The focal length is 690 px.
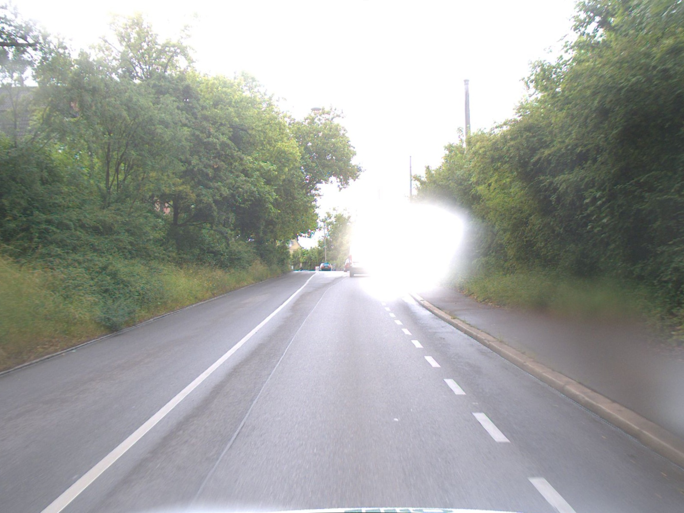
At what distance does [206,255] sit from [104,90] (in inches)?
682

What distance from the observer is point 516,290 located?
56.7 feet

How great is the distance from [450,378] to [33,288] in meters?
10.2

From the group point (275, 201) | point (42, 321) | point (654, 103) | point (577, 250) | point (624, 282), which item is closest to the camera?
point (654, 103)

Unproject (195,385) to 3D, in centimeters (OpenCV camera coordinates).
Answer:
(-180, 150, 851)

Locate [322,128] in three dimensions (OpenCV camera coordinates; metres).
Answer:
(-1.90, -11.64, 65.62)

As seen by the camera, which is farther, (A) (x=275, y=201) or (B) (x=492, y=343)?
(A) (x=275, y=201)

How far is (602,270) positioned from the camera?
14.2 m

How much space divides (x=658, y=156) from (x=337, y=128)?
175 ft

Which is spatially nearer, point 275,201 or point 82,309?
point 82,309

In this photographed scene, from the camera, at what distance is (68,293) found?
15389 millimetres

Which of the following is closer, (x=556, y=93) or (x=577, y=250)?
(x=556, y=93)

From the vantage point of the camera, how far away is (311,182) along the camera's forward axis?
6458 cm

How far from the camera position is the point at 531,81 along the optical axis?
484 inches

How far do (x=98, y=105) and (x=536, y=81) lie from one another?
12493 mm

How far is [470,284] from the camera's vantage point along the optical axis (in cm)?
2535

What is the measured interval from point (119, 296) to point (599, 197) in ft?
38.1

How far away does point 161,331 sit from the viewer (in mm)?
15698

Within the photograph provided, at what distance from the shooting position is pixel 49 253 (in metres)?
17.4

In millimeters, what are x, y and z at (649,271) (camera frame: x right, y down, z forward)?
(5273, 247, 11695)

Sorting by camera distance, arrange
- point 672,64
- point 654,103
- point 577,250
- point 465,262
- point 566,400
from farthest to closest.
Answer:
point 465,262
point 577,250
point 654,103
point 672,64
point 566,400

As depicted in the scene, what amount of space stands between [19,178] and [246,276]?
78.4ft

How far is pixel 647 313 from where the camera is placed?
37.2ft
